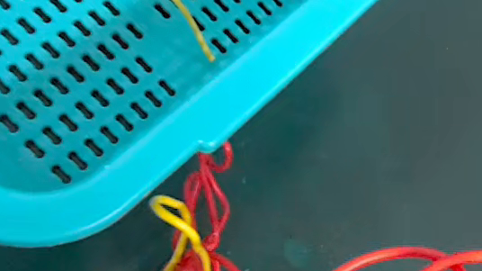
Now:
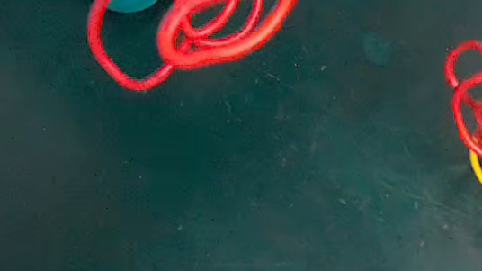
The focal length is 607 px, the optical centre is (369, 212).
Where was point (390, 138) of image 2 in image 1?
out of view
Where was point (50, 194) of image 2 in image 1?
out of view
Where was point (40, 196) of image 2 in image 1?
out of view
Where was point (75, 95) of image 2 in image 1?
out of view
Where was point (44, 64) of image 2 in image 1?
out of view
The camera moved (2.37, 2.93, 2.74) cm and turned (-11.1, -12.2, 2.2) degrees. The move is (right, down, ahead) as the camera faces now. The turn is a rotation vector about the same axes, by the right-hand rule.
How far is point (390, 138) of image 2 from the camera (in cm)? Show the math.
In image 1: out of view, so can't triangulate
Estimated depth: about 26.1 cm
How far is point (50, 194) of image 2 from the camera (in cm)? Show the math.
In image 1: out of view, so can't triangulate
Estimated depth: about 23.6 cm
